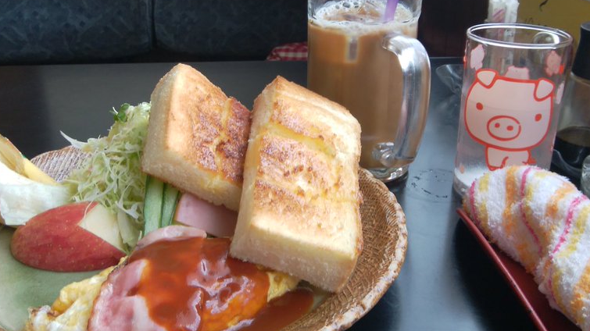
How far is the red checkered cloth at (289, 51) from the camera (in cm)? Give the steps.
Endpoints: (268, 55), (308, 52)
Actual size ~ 7.6 cm
Apparent size = sqrt((308 - 268)**2 + (55 - 52)**2) = 40 px
Focal length ~ 620 px
Distance from the camera = focal length * actual size / apparent size = 620 * 7.6 / 40 = 117.8 cm
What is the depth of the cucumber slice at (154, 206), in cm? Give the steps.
Endpoints: (151, 176), (146, 235)
Actual size ~ 4.2 cm
Apparent size = sqrt((151 - 146)**2 + (235 - 176)**2) = 59 px
Distance from the camera = focal length * actual size / apparent size = 620 * 4.2 / 59 = 44.1 cm
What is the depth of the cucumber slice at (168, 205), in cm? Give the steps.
Endpoints: (167, 183), (163, 227)
Actual size ~ 3.1 cm
Apparent size = sqrt((167 - 163)**2 + (227 - 183)**2) = 44 px
Distance from the camera = focal length * actual size / apparent size = 620 * 3.1 / 44 = 43.7 cm
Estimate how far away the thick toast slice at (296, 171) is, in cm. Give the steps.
Endpoints: (321, 95), (291, 275)
Actual size ~ 11.5 cm
Apparent size = sqrt((321 - 291)**2 + (275 - 95)**2) = 182 px
Distance from the camera = focal length * actual size / apparent size = 620 * 11.5 / 182 = 39.2 cm
